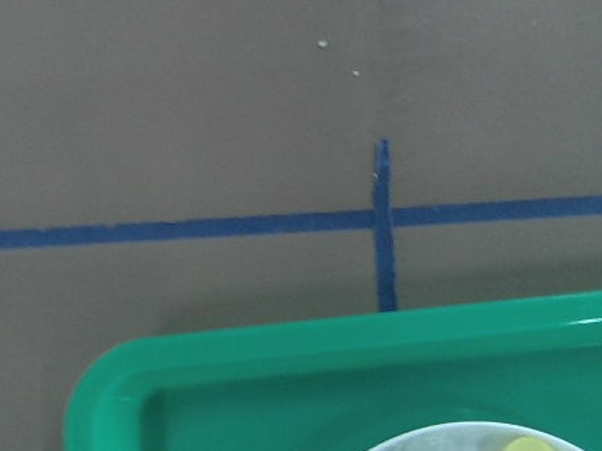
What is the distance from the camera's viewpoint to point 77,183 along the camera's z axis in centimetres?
31.6

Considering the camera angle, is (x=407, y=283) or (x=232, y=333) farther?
(x=407, y=283)

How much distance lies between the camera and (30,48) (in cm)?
32.6

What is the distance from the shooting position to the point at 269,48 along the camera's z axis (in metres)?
0.329

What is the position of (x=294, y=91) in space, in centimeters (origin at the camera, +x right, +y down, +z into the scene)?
(-0.4, -6.8, 32.5)

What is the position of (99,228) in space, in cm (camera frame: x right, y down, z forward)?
(-10.0, 0.1, 31.2)

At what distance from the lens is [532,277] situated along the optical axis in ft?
1.030

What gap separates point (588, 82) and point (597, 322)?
4.93 inches

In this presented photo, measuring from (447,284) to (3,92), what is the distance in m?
0.244

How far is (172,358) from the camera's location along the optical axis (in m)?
0.267

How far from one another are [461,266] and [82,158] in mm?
196

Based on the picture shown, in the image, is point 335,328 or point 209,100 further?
point 209,100

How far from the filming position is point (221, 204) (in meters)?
0.316

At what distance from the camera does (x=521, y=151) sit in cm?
32.4

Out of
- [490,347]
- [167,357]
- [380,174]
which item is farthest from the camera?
[380,174]

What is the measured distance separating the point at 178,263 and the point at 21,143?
102mm

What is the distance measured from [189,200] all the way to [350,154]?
0.084 meters

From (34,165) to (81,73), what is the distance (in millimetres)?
53

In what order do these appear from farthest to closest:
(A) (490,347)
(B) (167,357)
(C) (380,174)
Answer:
(C) (380,174) → (A) (490,347) → (B) (167,357)

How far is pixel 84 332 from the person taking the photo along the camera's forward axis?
30.4 centimetres

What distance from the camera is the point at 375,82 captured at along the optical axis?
32.7cm

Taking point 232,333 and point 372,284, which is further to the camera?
point 372,284

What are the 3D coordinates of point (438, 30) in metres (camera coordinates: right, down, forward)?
(0.070, -0.100, 0.332)
